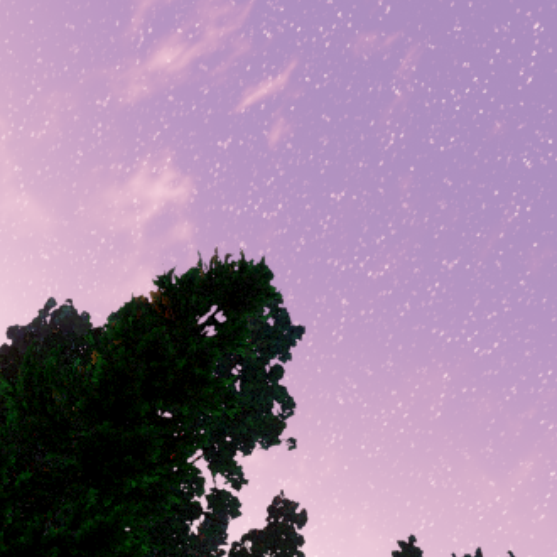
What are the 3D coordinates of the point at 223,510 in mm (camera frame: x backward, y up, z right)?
(-53417, -24385, -5735)

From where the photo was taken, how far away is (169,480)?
45.9 ft

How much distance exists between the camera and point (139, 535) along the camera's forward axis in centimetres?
1309

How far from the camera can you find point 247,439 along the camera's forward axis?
53.6 metres

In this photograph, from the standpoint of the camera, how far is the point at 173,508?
170 feet

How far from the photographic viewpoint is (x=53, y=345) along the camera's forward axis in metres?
48.0

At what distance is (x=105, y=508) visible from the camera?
42.6ft

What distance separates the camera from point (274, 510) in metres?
63.8

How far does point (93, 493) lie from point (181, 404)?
377 centimetres

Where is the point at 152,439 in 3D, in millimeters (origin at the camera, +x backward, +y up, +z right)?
(-11622, -3702, -2875)

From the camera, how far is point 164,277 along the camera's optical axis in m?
15.5

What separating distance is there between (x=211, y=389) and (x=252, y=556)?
53.2 m

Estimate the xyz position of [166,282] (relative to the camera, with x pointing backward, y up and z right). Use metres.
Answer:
(-15.28, -0.19, -3.28)

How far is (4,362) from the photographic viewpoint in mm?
53308
